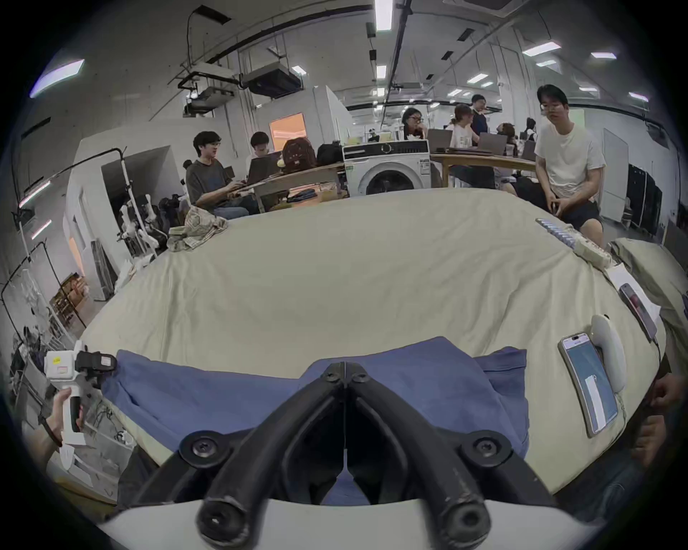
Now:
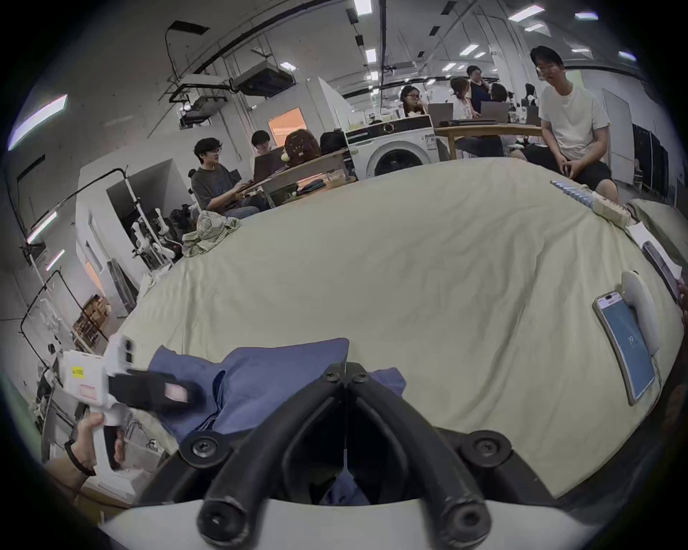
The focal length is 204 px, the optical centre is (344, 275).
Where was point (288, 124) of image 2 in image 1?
[289, 128]
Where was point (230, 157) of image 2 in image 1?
[227, 153]
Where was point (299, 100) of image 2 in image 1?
[303, 106]
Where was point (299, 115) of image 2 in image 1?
[301, 121]
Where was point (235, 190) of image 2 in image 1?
[227, 188]
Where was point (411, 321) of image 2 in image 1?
[384, 346]
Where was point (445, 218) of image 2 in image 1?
[428, 248]
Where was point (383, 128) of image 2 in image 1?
[380, 147]
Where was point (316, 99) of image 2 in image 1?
[320, 107]
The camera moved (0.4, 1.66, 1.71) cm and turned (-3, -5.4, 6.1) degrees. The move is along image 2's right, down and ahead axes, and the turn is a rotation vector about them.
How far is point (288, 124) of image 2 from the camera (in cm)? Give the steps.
In image 1: (289, 128)
Lens distortion: too large to triangulate
Estimated depth ≈ 482.6 cm
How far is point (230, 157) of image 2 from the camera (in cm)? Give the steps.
In image 1: (227, 153)
Lens distortion: too large to triangulate
Estimated depth ≈ 468.5 cm
